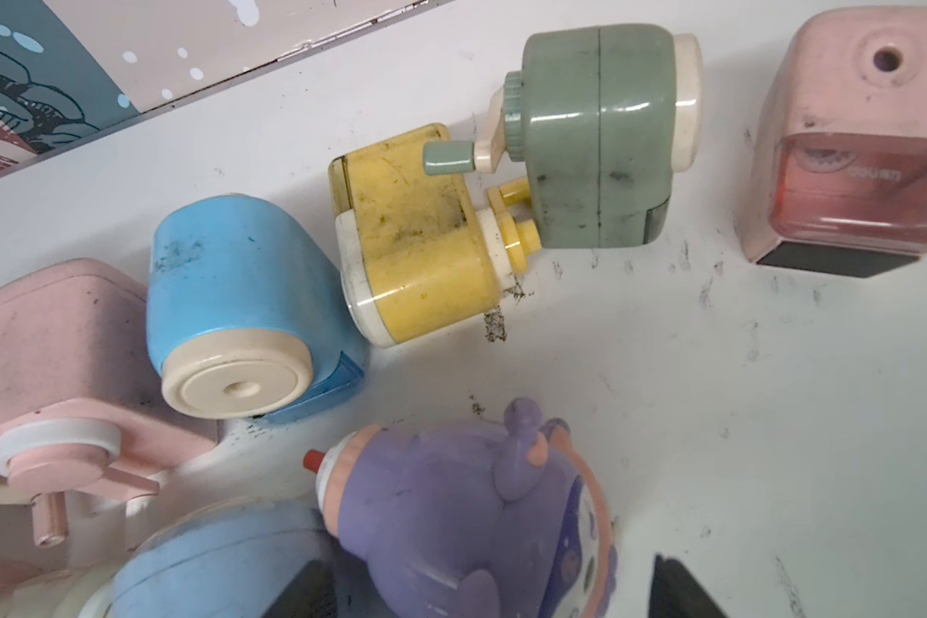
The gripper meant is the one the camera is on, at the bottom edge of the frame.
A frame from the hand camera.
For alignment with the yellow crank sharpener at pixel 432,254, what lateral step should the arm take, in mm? Left 26 millimeters
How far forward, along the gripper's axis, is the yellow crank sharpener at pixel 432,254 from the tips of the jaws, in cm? ~13.0 centimeters
